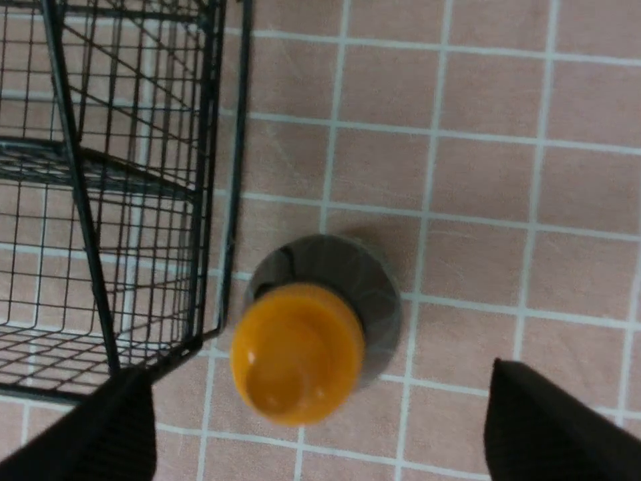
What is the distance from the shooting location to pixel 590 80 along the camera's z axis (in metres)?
0.29

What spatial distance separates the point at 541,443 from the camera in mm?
94

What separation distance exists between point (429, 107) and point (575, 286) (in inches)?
4.28

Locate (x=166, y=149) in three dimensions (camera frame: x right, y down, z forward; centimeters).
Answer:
(-7.9, -4.6, 30.8)

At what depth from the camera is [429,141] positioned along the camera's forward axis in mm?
296

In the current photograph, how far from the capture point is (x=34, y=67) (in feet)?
1.05

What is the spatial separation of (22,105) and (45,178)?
0.149 ft

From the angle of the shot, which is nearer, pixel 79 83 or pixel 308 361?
pixel 308 361

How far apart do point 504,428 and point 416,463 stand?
0.678 ft

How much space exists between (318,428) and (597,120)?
199 mm

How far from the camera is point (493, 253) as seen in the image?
29.3 centimetres

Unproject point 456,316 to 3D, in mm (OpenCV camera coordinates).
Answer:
(66, 37, 295)

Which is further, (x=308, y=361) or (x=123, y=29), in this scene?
(x=123, y=29)

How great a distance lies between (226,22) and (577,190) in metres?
0.19

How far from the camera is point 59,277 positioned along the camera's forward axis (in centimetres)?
31.7

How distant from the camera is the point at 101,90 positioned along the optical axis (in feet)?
1.03

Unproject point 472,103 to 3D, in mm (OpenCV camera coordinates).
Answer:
(72, -65, 294)

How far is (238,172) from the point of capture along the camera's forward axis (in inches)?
11.98

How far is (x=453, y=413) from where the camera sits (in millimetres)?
296

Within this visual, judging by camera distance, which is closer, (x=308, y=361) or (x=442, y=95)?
(x=308, y=361)

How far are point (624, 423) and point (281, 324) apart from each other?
0.714 ft
